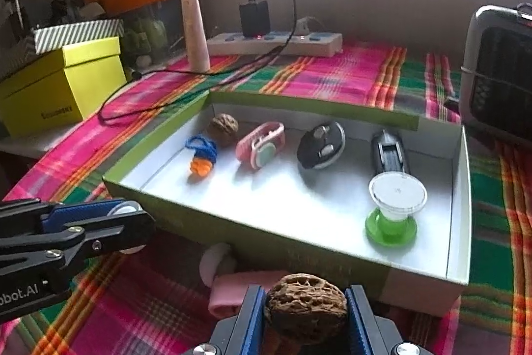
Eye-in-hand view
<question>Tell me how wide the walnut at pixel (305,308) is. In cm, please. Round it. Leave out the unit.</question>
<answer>3</answer>
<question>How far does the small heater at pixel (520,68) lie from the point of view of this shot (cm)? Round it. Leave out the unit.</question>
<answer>19</answer>
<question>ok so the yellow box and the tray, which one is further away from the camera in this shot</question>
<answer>yellow box</answer>
